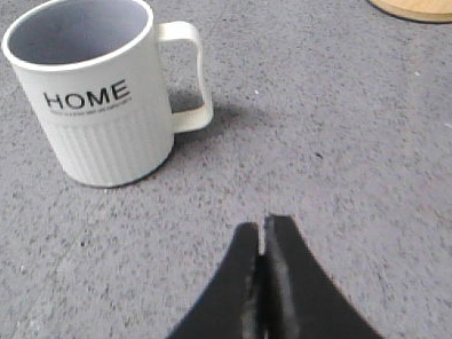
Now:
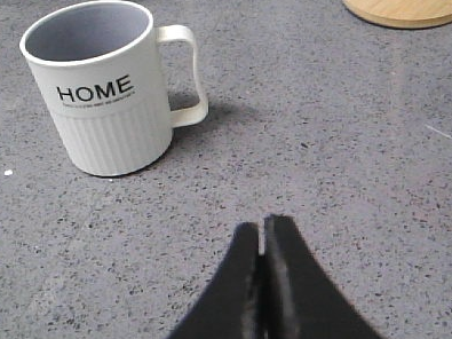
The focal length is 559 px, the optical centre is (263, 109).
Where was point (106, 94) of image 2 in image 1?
[100, 101]
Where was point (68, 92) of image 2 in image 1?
[56, 98]
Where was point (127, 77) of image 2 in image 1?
[123, 82]
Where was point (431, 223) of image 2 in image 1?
out of view
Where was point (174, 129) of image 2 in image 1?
[175, 135]
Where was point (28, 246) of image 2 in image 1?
[13, 266]
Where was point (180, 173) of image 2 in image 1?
[181, 184]
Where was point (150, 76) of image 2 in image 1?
[149, 79]
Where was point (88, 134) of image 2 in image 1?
[80, 144]
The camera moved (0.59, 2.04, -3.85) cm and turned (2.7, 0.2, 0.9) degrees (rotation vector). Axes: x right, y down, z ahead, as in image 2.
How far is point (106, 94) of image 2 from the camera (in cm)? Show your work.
In image 1: (100, 101)
Lens distortion: small
Corrected for the turn = (100, 101) rotated by (-2.7, -0.2, -0.9) degrees = (98, 130)
Parallax in y = 130 - 94 = 36 px
Pixels from centre = 130 - 109 = 21 px
Depth = (focal length * move down - pixels from centre * move ahead) / parallax = (559 * 2.04 - 21 * (-3.85)) / 36 = (1140.36 - (-80.85)) / 36 = 1221.21 / 36 = 33.9 cm
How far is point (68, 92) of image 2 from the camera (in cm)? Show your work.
In image 1: (56, 98)
Lens distortion: small
Corrected for the turn = (56, 98) rotated by (-2.7, -0.2, -0.9) degrees = (54, 128)
Parallax in y = 128 - 92 = 36 px
Pixels from centre = 128 - 109 = 19 px
Depth = (focal length * move down - pixels from centre * move ahead) / parallax = (559 * 2.04 - 19 * (-3.85)) / 36 = (1140.36 - (-73.15)) / 36 = 1213.51 / 36 = 33.7 cm
